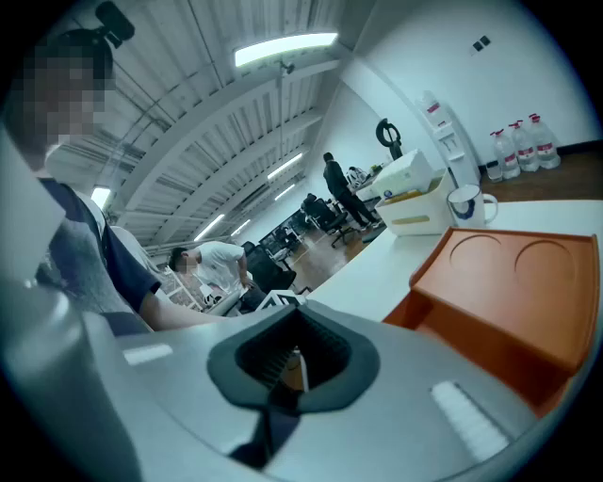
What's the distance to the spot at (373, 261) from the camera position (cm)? 43.1
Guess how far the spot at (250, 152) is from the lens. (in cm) 286.0
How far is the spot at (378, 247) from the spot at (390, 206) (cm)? 17.1
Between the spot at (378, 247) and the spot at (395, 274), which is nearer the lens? spot at (395, 274)
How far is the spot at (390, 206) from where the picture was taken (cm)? 35.5
